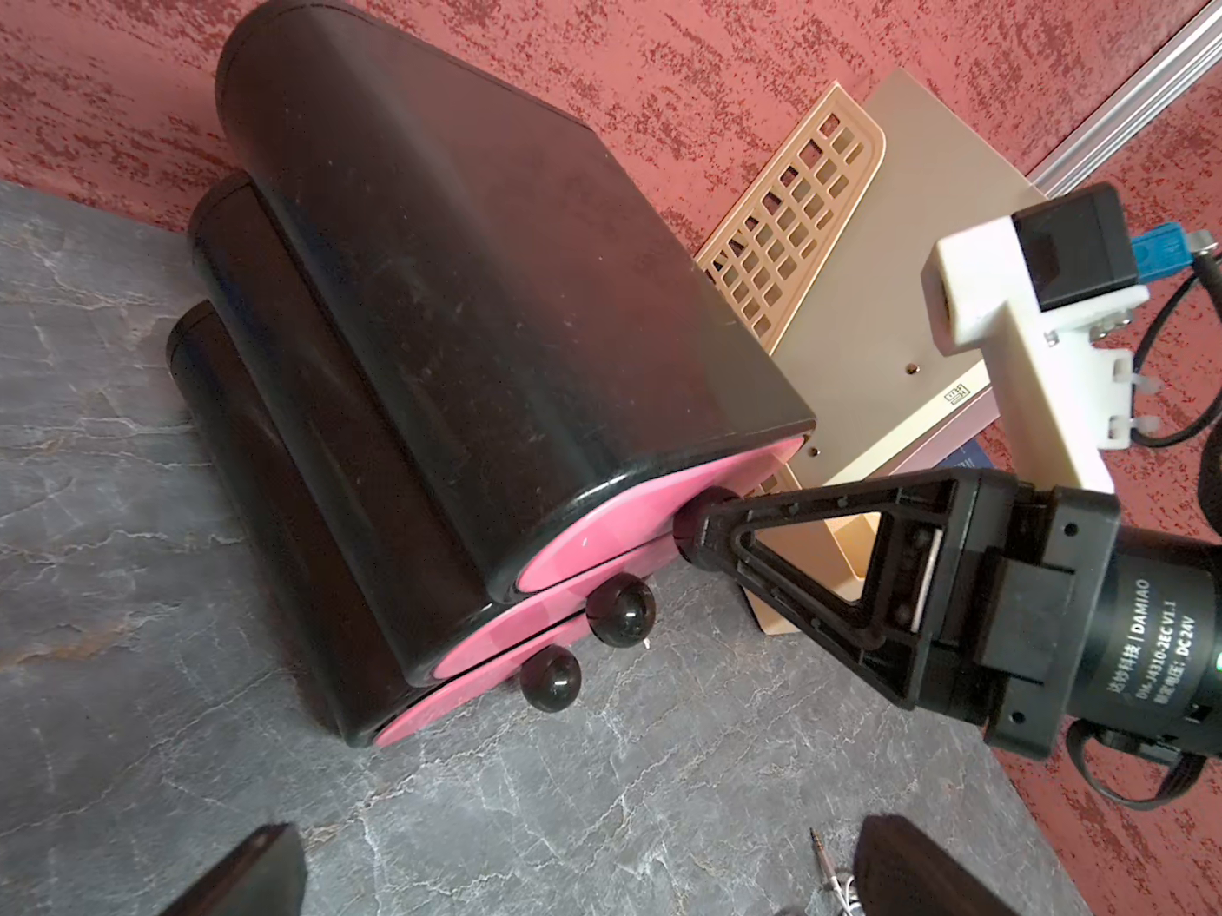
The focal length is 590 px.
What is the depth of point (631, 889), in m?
0.293
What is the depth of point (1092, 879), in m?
0.609
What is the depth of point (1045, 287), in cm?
16.9
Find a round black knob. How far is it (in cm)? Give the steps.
Pixel: (550, 675)
Opposite edges: (523, 693), (579, 665)
Size in pixels = √((579 - 523)² + (693 - 665)²) = 63 px
True size ≈ 3.0 cm
Depth = focal length · true size / size in pixels = 590 · 3.0 / 63 = 28.1 cm
